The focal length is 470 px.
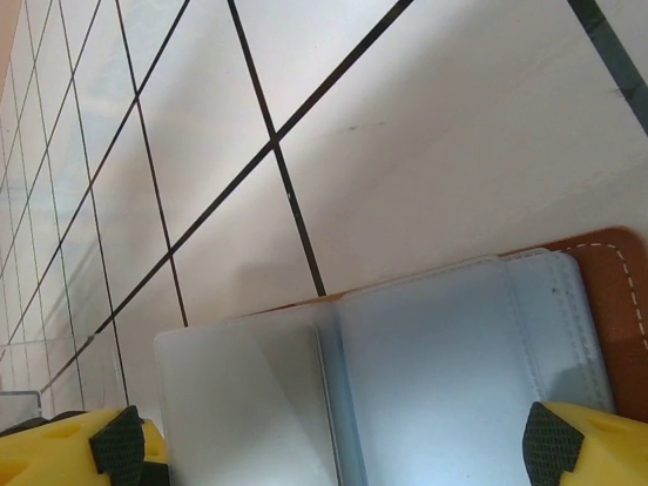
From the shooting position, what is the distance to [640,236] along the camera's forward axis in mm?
87

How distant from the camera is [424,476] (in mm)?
116

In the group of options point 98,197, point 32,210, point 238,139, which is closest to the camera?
point 238,139

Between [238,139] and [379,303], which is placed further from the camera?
[238,139]

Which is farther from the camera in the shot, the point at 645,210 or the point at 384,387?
the point at 384,387

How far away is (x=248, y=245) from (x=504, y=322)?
110mm

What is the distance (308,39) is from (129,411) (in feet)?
0.42

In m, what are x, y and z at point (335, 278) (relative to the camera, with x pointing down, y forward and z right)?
(0.012, 0.149, 0.004)

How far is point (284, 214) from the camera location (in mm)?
168

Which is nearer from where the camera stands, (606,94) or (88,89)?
(606,94)

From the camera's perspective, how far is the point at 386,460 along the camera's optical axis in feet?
0.41

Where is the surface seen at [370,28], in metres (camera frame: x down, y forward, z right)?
(-0.063, 0.138, 0.014)

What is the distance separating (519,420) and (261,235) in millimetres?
112

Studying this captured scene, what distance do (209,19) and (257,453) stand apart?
180mm

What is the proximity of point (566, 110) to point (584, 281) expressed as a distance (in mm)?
36

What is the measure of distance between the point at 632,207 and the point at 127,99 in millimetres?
273

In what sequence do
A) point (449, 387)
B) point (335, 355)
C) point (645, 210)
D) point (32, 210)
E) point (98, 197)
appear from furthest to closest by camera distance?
point (32, 210) → point (98, 197) → point (335, 355) → point (449, 387) → point (645, 210)

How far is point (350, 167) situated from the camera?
0.14 m

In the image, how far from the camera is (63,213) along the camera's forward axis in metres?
0.39

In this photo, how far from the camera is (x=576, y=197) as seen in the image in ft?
0.31

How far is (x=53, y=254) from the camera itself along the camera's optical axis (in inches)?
16.47

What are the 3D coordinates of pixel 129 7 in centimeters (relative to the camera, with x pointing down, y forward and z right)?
(-13.9, 27.7, -11.5)

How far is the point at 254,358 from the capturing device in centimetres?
13.8
